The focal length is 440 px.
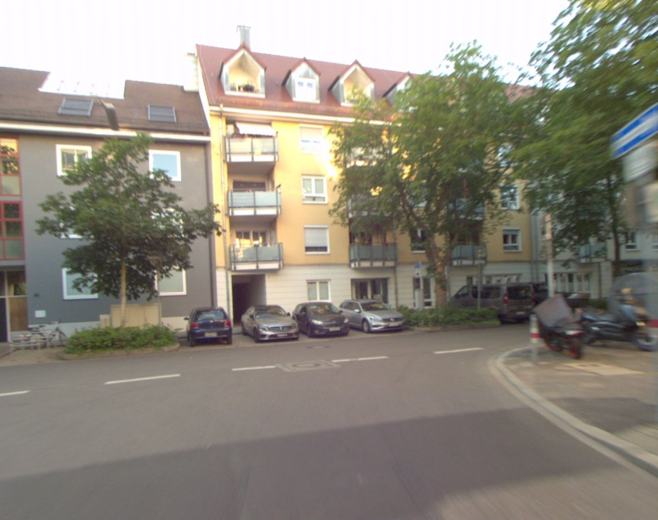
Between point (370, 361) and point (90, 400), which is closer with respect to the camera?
point (90, 400)

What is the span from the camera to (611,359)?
9824 mm

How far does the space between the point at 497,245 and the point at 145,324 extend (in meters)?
22.0

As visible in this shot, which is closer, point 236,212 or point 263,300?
point 236,212

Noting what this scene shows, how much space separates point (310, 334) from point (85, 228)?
9.41 meters

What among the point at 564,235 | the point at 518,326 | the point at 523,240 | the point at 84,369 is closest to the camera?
the point at 84,369

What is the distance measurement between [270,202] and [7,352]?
13502 mm

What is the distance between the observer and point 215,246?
22.8 m

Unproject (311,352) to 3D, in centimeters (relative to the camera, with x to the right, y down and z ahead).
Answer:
(-56, 288, 1342)

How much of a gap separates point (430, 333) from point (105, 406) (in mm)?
14495

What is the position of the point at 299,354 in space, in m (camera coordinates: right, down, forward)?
(-0.91, 2.87, 13.08)

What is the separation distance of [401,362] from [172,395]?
548 centimetres

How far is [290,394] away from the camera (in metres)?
7.61

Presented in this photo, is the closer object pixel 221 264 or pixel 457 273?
pixel 221 264

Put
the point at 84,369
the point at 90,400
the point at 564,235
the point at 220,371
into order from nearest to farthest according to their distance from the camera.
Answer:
1. the point at 90,400
2. the point at 220,371
3. the point at 84,369
4. the point at 564,235

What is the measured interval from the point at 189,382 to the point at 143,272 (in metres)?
10.5

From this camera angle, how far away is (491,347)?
13.2 metres

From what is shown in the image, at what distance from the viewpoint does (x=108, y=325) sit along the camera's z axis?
17.8 m

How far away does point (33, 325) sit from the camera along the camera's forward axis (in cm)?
1956

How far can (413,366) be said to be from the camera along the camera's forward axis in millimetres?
10167

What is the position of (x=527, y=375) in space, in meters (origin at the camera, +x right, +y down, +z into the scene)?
(3.71, 2.18, 8.22)

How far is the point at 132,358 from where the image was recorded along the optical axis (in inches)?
585

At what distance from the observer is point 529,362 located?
9.91 metres
